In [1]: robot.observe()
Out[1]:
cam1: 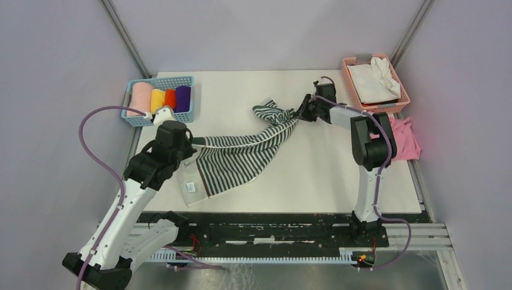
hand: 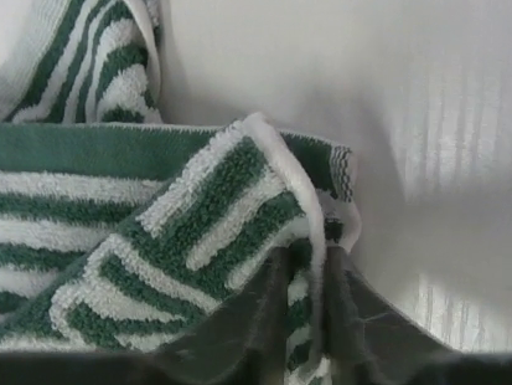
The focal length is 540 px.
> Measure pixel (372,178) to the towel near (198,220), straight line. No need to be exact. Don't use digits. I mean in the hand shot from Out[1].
Five centimetres.
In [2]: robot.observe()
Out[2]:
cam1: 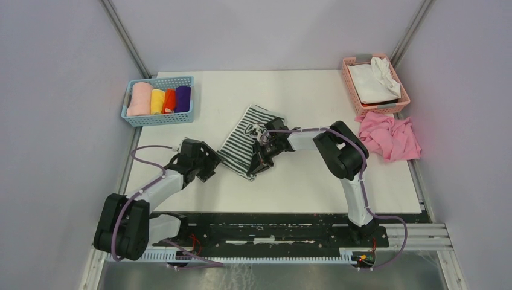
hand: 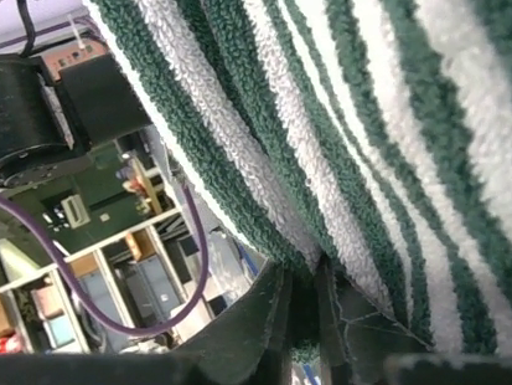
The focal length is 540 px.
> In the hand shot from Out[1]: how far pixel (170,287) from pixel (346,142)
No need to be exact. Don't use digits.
Six centimetres.
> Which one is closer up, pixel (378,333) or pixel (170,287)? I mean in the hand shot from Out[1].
Pixel (378,333).
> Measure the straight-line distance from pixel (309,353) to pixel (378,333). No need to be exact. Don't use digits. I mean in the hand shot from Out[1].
Six centimetres.
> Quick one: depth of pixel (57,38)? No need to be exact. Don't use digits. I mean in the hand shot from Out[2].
Seventy centimetres.
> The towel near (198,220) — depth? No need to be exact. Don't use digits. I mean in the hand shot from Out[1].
Fourteen centimetres.
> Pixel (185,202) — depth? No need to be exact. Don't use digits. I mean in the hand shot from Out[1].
Fourteen centimetres.
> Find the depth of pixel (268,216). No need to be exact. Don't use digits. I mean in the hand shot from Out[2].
Thirteen centimetres.
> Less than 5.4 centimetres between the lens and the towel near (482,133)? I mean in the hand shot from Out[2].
No.
